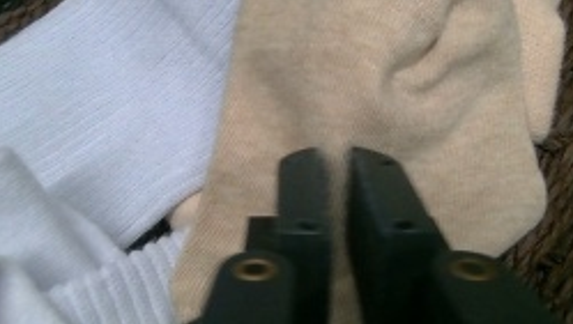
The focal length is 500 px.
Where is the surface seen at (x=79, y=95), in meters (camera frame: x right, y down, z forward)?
(-0.053, -0.017, 0.127)

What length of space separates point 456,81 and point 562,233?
0.055 meters

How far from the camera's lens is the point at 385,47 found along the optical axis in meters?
0.099

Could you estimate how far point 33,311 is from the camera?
9.2 centimetres

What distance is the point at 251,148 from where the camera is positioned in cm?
9.5

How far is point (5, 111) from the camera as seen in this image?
0.127 m

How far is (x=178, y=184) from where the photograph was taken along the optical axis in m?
0.117

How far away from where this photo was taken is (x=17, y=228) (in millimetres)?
97

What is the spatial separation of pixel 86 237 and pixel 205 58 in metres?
0.051

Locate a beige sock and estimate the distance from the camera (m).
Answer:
(392, 60), 0.094 m

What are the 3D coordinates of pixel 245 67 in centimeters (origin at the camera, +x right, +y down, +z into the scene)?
(-0.8, -1.8, 9.5)

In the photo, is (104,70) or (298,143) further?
(104,70)

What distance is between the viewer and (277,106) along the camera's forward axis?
9.3 centimetres

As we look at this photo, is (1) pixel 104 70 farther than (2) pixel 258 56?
Yes

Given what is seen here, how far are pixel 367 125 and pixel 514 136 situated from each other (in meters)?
0.031

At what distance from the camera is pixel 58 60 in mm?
131

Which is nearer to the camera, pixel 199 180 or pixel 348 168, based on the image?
pixel 348 168

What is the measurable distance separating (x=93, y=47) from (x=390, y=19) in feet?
0.259

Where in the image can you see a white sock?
[24, 152]
